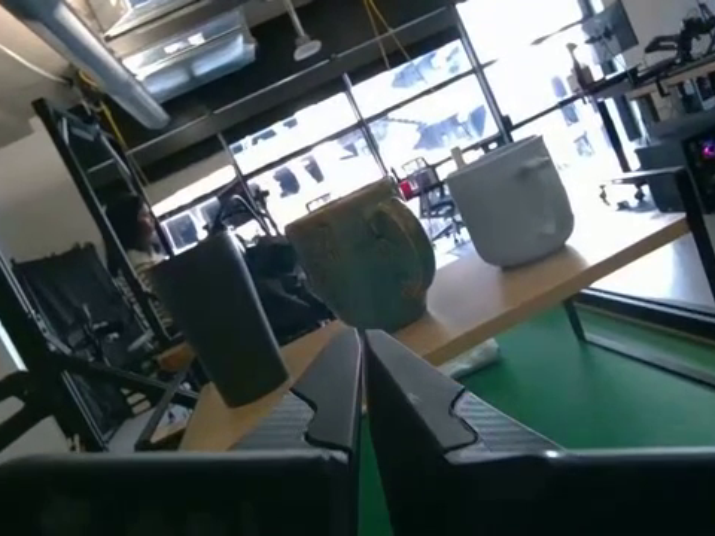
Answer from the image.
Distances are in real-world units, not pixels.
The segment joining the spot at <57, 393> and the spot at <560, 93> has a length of 4.32 metres.
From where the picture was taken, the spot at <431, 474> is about 0.07 metres away.
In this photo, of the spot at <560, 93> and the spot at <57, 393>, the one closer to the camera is the spot at <57, 393>.
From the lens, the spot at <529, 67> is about 4.05 metres away.
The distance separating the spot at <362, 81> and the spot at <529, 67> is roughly 1.37 metres.
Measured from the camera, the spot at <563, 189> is 0.40 metres away.
